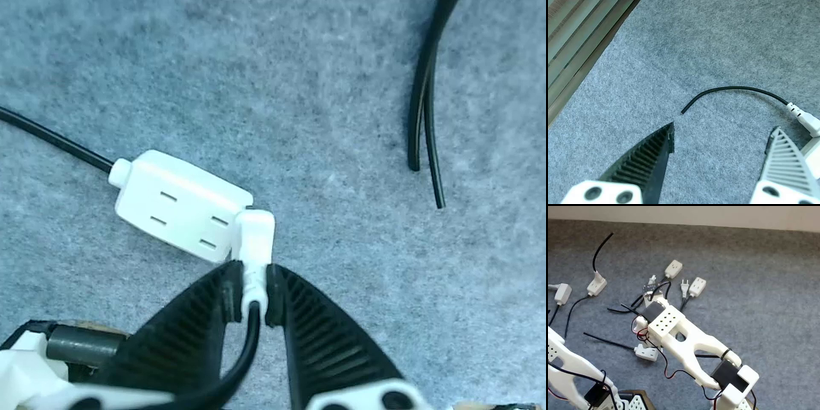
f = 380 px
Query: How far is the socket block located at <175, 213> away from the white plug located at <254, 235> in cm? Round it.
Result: 4 cm.
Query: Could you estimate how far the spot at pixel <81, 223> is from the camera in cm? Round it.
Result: 18 cm.
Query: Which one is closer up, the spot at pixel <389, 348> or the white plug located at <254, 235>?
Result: The white plug located at <254, 235>.
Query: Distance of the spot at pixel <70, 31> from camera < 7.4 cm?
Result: No.
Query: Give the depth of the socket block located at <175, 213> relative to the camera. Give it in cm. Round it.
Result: 15 cm.
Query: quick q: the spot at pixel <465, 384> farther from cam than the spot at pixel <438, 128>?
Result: Yes.
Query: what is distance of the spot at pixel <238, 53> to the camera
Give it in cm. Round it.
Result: 14 cm.
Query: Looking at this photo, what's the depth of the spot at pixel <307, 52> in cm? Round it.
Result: 14 cm.
